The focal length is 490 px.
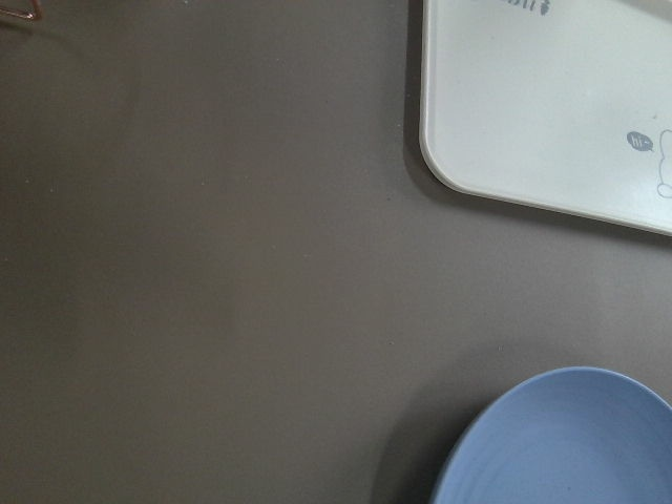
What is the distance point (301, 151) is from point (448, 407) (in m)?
0.177

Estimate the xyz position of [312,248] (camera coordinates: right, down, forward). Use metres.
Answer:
(-0.014, -0.004, 0.284)

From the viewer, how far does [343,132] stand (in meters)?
0.307

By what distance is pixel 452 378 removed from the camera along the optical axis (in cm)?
29.6

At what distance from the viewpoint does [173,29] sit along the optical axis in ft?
0.929

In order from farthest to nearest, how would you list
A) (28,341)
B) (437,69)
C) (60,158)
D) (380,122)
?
(437,69), (380,122), (60,158), (28,341)

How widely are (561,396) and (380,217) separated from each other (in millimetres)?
158

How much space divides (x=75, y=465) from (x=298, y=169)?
0.190m

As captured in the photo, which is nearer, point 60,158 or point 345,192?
point 60,158

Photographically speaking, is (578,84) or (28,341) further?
(578,84)

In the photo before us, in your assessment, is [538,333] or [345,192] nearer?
[345,192]

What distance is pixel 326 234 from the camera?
0.289 metres

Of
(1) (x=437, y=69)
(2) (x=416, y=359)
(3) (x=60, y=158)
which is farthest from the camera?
(1) (x=437, y=69)

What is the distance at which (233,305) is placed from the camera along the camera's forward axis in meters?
0.263

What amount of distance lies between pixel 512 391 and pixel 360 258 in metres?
0.115

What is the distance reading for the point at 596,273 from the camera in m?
0.352

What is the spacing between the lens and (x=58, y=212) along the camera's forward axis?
0.798 feet

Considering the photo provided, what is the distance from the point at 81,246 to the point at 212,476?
0.132 meters

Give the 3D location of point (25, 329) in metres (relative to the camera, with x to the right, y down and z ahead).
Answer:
(-0.146, 0.035, 0.229)

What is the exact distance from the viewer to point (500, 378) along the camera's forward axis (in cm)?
30.7

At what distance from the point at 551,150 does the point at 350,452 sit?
0.831 ft

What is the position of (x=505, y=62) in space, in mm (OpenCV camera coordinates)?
(125, -142, 360)

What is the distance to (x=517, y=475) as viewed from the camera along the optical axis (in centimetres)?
29.3
